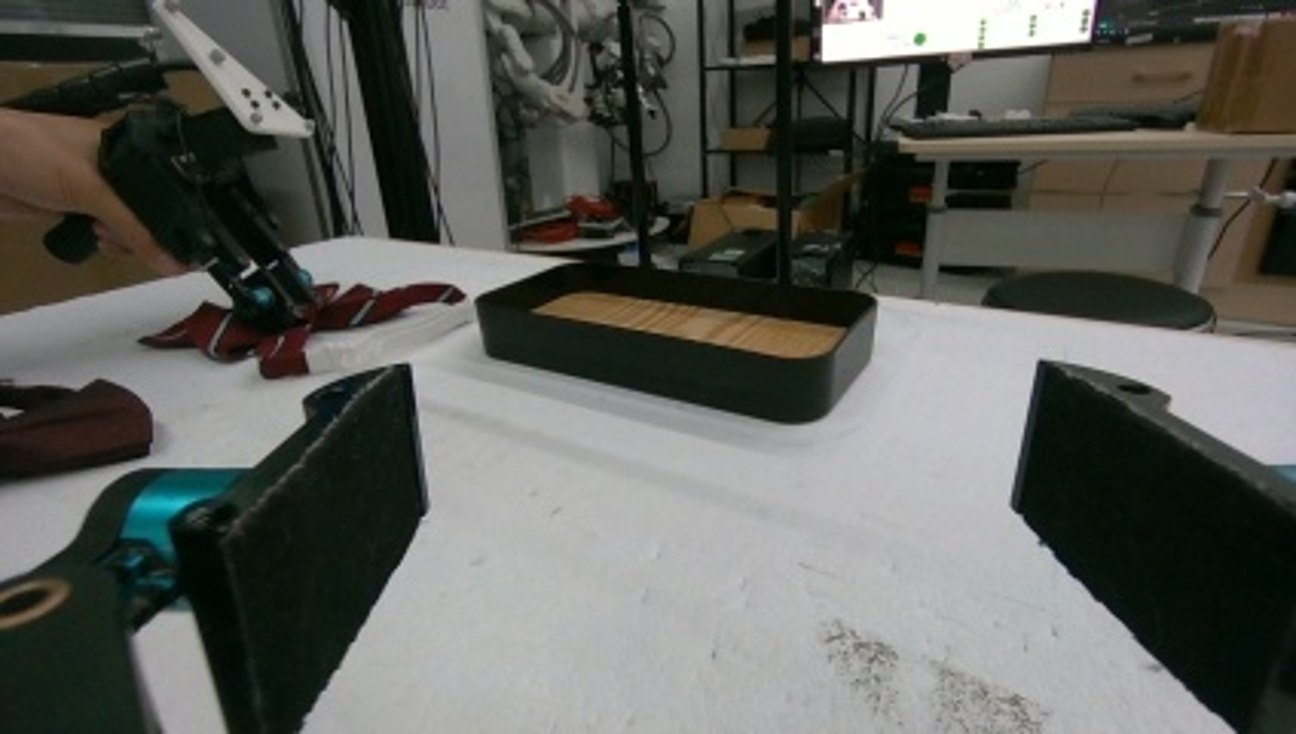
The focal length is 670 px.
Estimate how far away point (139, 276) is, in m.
1.701
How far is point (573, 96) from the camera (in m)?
2.875
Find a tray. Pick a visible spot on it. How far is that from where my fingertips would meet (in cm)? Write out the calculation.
Where the fingertips would meet: pixel (700, 404), depth ≈ 11.2 cm
Tray: pixel (658, 344), depth ≈ 29.7 cm
Ahead = object depth - fingertip depth = 29.7 - 11.2 = 18.5 cm
Right of the fingertips ≈ -0.4 cm
Down from the fingertips ≈ -1.6 cm
Straight-line distance = √(ahead² + right² + down²) = √(18.5² + (-0.4)² + (-1.6)²) = 18.6 cm
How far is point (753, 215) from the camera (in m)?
2.568
